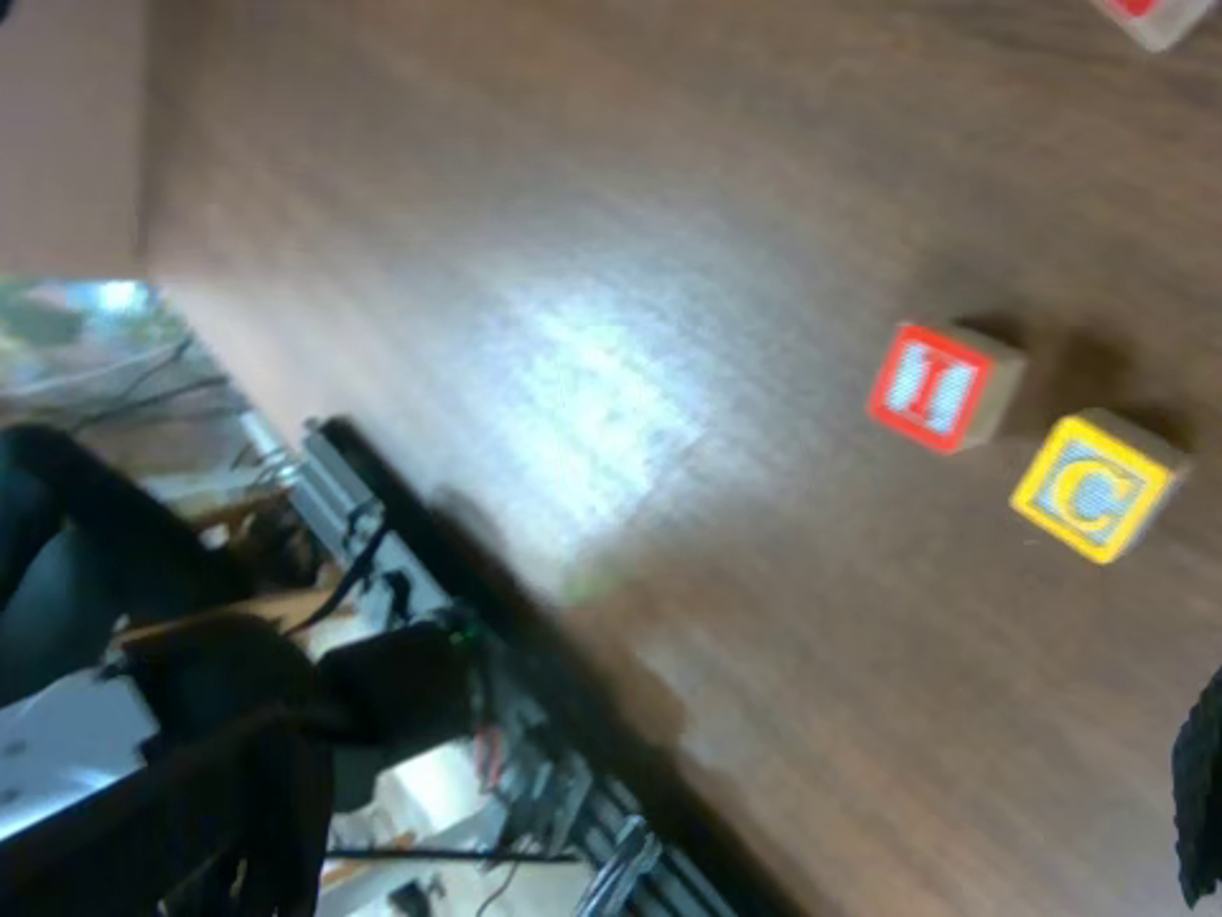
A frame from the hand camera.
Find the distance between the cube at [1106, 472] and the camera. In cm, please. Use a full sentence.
The camera is separated from the cube at [1106, 472] by 21.3 cm.
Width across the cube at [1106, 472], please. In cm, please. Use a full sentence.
Side to side, the width of the cube at [1106, 472] is about 3.1 cm.
